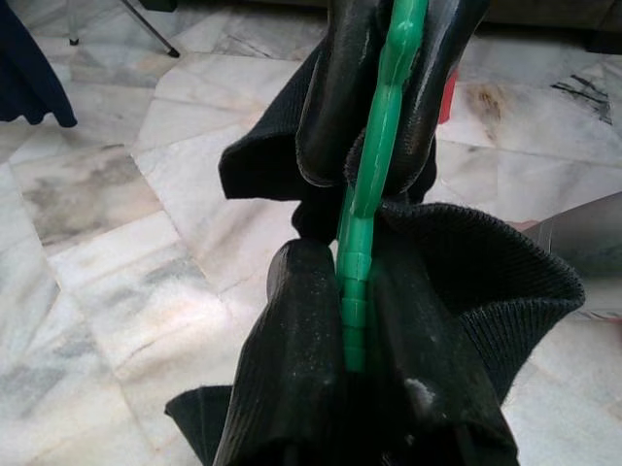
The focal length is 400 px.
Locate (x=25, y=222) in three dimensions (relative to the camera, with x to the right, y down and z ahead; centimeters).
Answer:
(-78.5, -2.8, 104.9)

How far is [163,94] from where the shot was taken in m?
1.272

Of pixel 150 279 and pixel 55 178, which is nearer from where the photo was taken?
pixel 150 279

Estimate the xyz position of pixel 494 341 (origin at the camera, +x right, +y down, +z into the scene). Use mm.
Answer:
(38, 23, 83)

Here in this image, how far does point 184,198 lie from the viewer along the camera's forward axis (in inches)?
42.32

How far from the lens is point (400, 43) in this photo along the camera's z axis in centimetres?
6.4

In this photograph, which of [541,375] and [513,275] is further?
[541,375]

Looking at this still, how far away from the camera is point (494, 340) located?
83 mm

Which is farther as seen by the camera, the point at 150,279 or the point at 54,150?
the point at 54,150

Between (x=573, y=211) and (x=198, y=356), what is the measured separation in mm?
796

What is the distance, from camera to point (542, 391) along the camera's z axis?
82.5cm

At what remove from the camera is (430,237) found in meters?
0.082

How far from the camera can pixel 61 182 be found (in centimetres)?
110.9

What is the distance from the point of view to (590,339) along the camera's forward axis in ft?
2.859

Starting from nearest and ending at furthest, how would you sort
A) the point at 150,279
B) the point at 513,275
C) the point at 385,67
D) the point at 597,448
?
the point at 385,67, the point at 513,275, the point at 597,448, the point at 150,279

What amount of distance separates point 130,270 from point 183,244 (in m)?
0.141

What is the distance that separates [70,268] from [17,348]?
0.678 ft

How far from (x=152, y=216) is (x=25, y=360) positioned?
43.3 centimetres

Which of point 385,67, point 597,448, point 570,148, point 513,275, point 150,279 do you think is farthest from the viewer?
point 570,148

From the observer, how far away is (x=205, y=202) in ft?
3.508

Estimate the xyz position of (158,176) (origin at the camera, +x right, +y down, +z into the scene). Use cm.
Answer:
(-44.9, -16.1, 111.2)

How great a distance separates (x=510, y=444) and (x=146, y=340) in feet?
3.130
